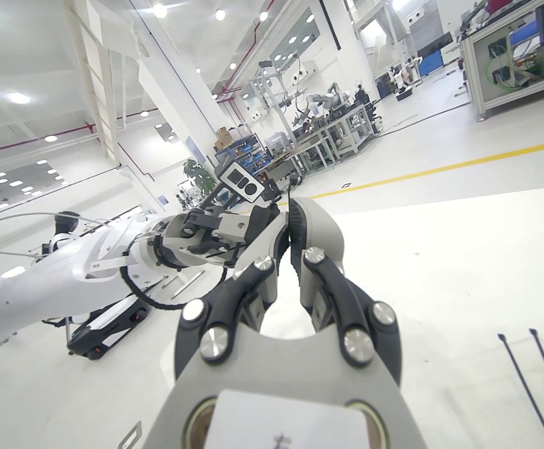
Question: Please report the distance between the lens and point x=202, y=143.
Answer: 15.2 ft.

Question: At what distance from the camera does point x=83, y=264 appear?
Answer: 0.8 ft.

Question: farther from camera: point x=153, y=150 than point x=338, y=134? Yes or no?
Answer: Yes.

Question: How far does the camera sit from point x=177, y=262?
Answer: 0.7 ft.

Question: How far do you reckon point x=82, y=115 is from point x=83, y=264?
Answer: 26.9 ft.

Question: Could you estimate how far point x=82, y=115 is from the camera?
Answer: 17.9 ft.

